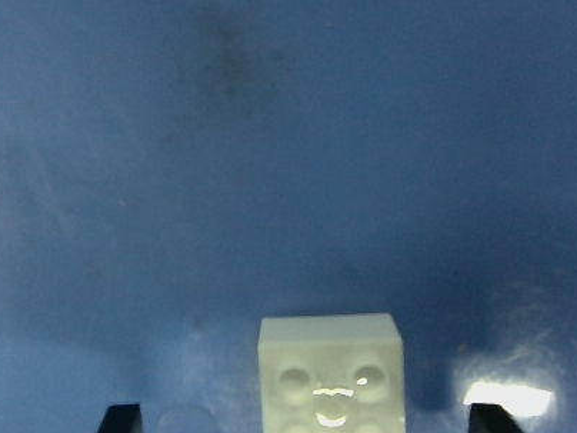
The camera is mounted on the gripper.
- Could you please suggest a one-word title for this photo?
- Brick
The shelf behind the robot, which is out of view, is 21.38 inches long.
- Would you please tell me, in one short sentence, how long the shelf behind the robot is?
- The shelf behind the robot is 21.38 inches long.
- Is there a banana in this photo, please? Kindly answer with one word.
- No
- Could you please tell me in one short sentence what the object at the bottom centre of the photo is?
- It is a pale toy building block with round bumps on it.
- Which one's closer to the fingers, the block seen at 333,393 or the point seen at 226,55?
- the block
